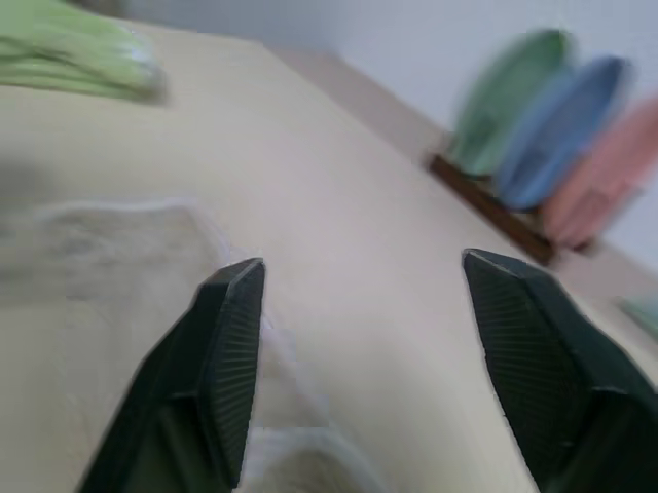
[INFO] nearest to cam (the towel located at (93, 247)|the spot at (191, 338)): The spot at (191, 338)
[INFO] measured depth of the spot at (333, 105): 60.8 cm
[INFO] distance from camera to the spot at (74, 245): 24.0 cm
